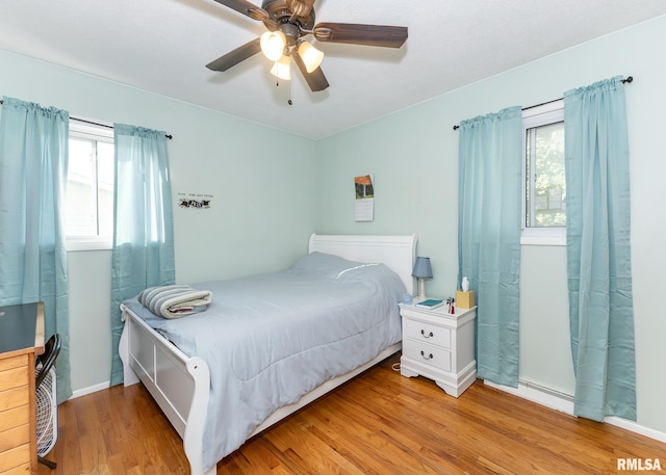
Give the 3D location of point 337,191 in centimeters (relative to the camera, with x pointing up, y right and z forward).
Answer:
(58, 6, 375)

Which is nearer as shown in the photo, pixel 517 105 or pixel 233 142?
pixel 517 105

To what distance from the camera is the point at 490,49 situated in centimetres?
206

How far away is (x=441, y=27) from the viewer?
183 cm

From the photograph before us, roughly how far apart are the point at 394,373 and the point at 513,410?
901 mm

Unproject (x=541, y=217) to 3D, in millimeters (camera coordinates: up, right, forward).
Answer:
(152, 1603, 2289)

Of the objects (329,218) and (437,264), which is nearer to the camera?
(437,264)

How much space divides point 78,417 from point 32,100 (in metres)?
2.25

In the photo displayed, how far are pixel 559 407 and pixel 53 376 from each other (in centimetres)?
327

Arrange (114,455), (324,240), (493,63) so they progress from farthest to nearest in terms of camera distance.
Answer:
(324,240)
(493,63)
(114,455)

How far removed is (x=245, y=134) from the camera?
3281 mm

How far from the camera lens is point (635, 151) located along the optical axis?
1832 mm

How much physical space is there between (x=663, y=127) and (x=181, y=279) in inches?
145

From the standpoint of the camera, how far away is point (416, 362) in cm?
249

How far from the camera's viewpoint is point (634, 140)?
72.3 inches

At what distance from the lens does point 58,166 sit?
2.18 metres

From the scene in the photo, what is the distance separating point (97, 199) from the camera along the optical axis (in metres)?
2.49

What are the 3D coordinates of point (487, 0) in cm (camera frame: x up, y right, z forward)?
(129, 84, 162)

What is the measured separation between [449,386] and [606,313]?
44.6 inches

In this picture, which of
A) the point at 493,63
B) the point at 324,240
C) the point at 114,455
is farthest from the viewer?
the point at 324,240

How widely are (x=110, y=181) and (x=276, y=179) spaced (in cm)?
161

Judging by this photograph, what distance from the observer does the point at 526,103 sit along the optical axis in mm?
2256

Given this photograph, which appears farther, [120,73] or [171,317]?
[120,73]
